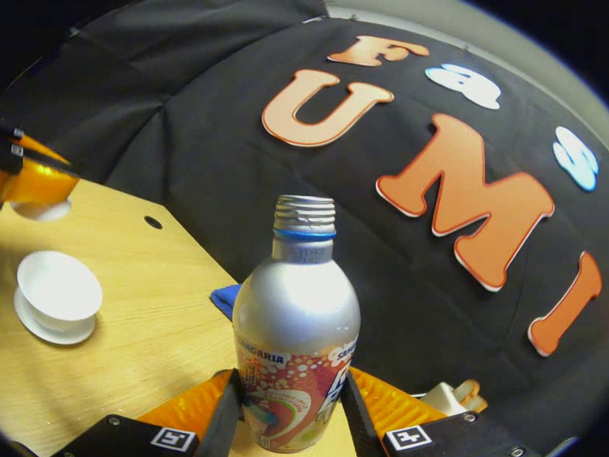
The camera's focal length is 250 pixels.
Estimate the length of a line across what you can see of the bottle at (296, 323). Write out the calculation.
Real size ≈ 5.4 cm
Edges: (232, 323), (359, 323)
Size in the image = 359 − 232 = 127 px
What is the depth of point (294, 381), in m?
0.095
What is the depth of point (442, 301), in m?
0.419
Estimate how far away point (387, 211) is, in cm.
45.9
